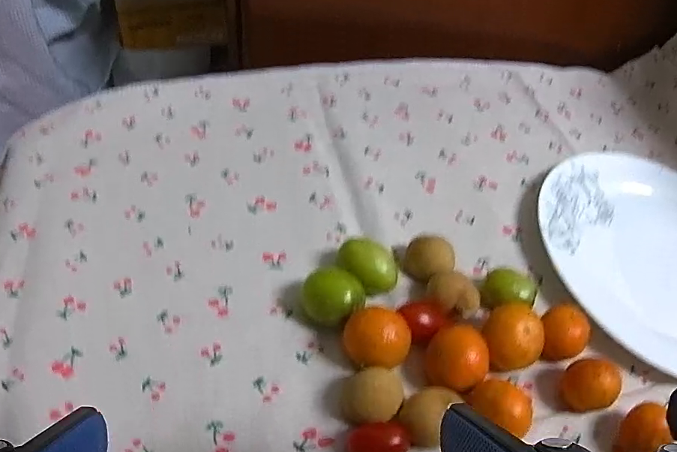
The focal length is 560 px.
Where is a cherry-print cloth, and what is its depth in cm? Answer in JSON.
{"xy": [154, 224], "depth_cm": 33.4}
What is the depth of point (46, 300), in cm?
29.5
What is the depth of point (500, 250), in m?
0.322
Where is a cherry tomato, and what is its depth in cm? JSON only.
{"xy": [371, 441], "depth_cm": 23.1}
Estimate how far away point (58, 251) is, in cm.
31.8
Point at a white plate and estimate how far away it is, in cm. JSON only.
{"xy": [658, 262], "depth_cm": 31.2}
